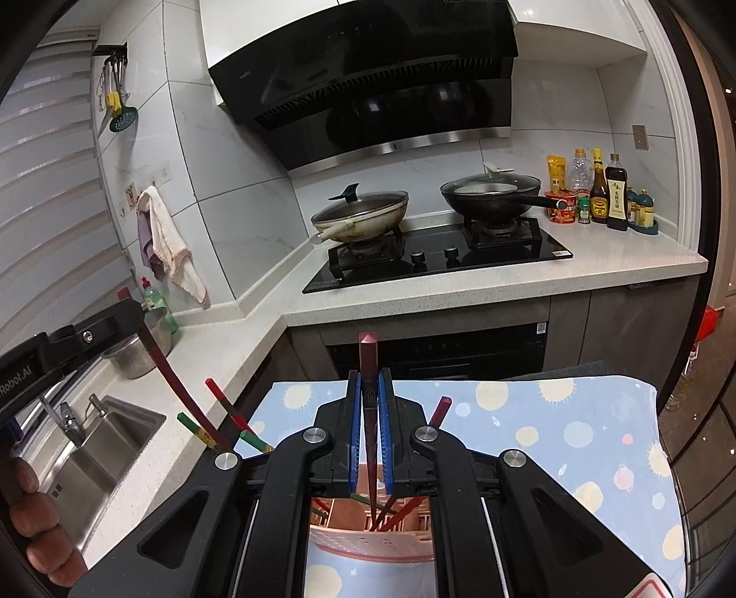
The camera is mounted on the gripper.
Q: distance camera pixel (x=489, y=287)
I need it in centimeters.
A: 58.3 cm
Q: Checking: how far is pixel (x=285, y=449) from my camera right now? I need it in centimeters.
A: 7.2 cm
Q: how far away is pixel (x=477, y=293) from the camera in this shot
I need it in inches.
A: 23.4 in
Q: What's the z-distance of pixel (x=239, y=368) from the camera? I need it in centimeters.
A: 54.2 cm
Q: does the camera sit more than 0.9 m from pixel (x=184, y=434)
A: No
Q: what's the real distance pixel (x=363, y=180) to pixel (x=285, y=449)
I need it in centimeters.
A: 114.1 cm
